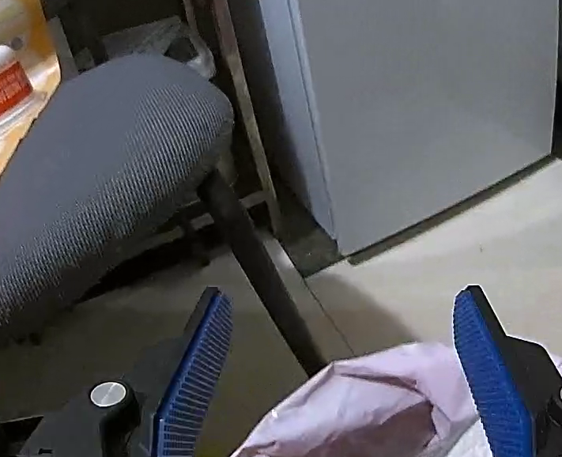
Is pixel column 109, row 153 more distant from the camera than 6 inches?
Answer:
yes
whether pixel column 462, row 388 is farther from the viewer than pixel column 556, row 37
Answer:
no
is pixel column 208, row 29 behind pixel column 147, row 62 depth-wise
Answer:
yes
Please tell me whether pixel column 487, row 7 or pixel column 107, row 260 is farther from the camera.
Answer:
pixel column 487, row 7
